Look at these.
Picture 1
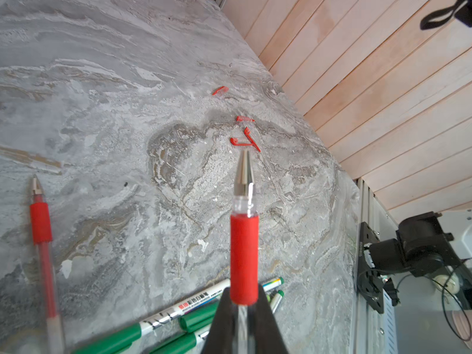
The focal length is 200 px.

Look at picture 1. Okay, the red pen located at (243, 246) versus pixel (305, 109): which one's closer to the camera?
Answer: That would be the red pen located at (243, 246).
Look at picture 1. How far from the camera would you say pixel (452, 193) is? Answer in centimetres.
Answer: About 55.3 cm.
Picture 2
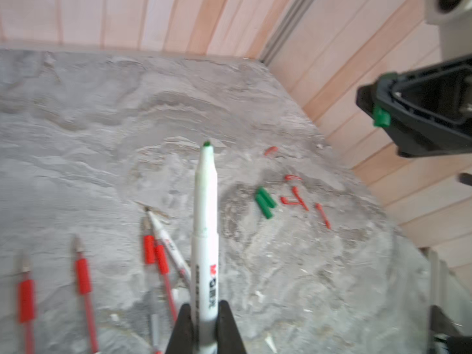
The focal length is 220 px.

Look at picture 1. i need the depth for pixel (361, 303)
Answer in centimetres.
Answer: 34.5 cm.
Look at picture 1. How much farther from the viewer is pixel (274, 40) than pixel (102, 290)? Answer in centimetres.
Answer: Estimated 44.1 cm.
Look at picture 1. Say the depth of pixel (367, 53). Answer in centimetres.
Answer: That's 51.0 cm.
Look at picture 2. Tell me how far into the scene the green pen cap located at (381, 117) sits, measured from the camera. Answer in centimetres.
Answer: The depth is 18.4 cm.
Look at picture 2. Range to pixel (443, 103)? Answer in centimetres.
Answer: I'd say 19.7 cm.
